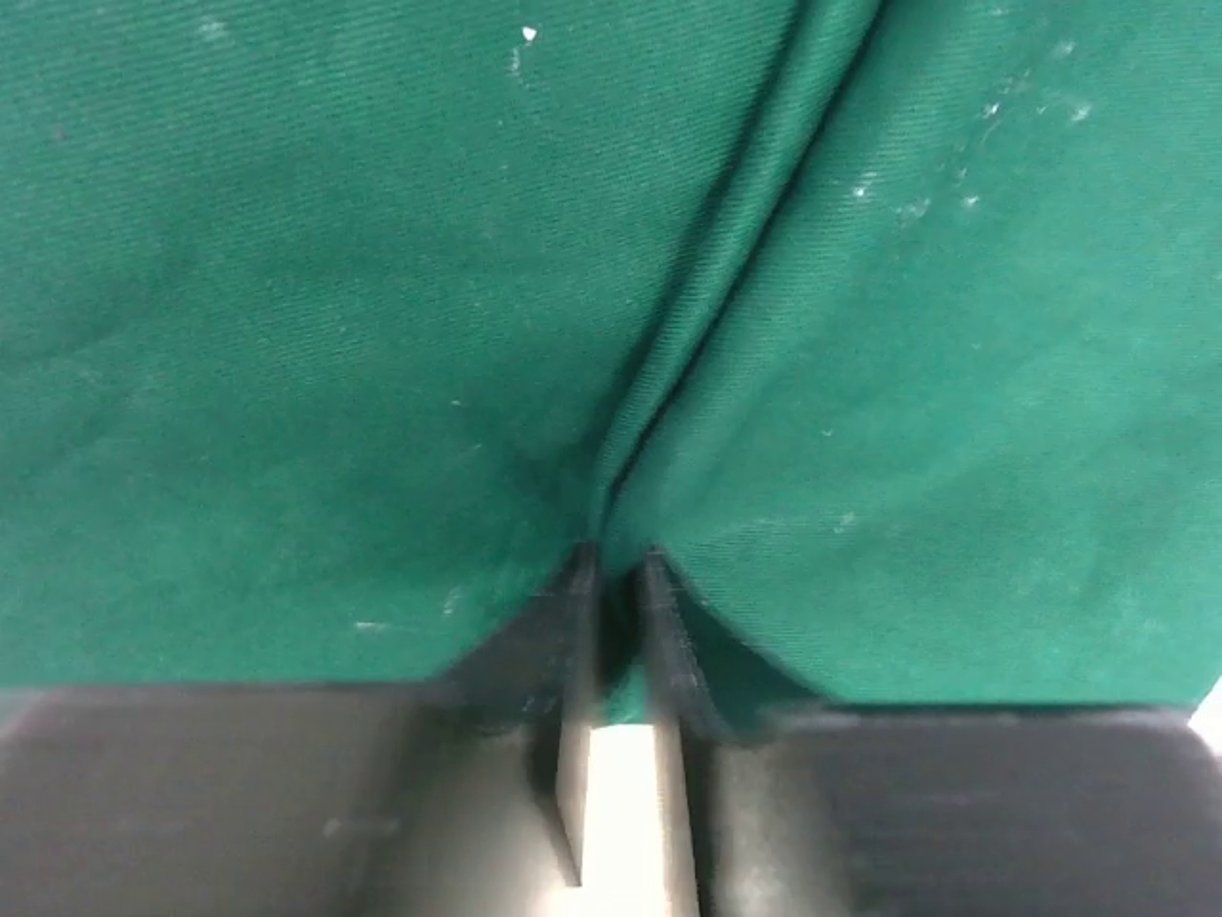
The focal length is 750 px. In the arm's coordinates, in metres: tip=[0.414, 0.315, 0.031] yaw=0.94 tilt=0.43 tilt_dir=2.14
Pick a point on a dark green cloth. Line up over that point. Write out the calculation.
Dark green cloth: at (825, 297)
Where the gripper would land: (619, 560)
Offset right in the picture: about 0.026 m
Offset up in the picture: about 0.057 m
Picture right, in the arm's axes = (cos(yaw), sin(yaw)) = (cos(0.94), sin(0.94)) = (0.590, 0.808)
Picture up, in the arm's axes = (-sin(yaw), cos(yaw)) = (-0.808, 0.590)
Move = offset right * picture right + offset up * picture up = 0.026 * (0.590, 0.808) + 0.057 * (-0.808, 0.590) = (-0.031, 0.055) m
Target = tip + move = (0.414, 0.315) + (-0.031, 0.055) = (0.383, 0.370) m
Length of the move = sqrt((-0.031)^2 + 0.055^2) = 0.063 m
Lined up to begin with (within 0.02 m)? 0.063 >= 0.02, so no
